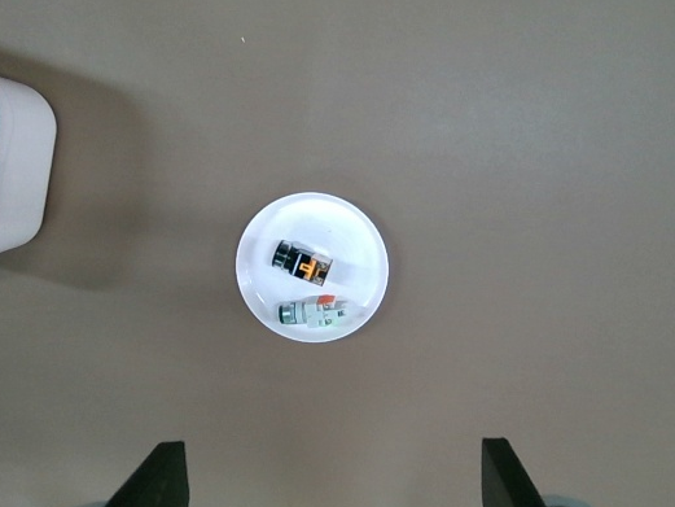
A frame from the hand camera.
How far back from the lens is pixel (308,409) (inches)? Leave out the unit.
26

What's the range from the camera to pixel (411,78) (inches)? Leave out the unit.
23

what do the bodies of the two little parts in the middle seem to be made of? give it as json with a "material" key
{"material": "plastic"}

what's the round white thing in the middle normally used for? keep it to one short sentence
it's a plate, normally used for serving or holding food.

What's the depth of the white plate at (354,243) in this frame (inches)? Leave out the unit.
24

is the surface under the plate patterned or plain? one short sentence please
it's a plain, smooth brownish-grey surface with no real pattern.

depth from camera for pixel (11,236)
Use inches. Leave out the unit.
23

